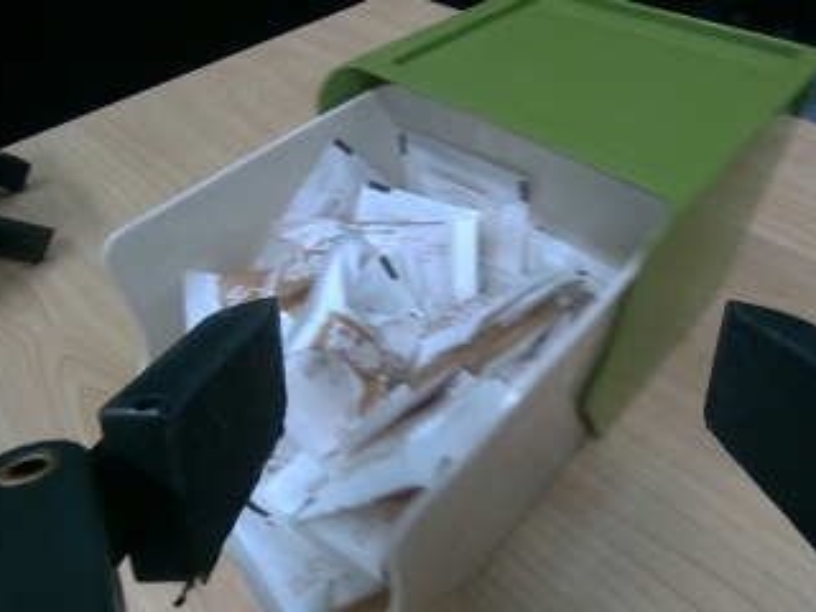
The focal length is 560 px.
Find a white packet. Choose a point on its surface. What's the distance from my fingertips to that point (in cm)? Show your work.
Where the fingertips would meet: at (484, 338), depth ≈ 11.2 cm
White packet: at (450, 177), depth ≈ 23.7 cm
Ahead = object depth - fingertip depth = 23.7 - 11.2 = 12.5 cm
Right of the fingertips ≈ -0.5 cm
Down from the fingertips ≈ -6.1 cm
Straight-line distance = √(ahead² + right² + down²) = √(12.5² + (-0.5)² + (-6.1)²) = 13.9 cm
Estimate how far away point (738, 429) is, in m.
0.09
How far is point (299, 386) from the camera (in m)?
0.18
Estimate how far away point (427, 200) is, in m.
0.23
